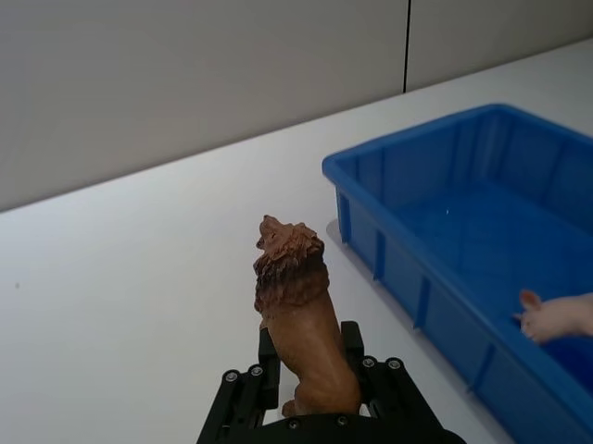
| measured depth of the lion at pixel column 297, row 318 | 157 mm. |
| measured depth of the point at column 387, row 150 | 283 mm. |
| measured depth of the point at column 82, row 25 | 350 mm. |
| measured depth of the point at column 79, row 267 | 312 mm. |
| measured depth of the point at column 253, row 295 | 271 mm. |
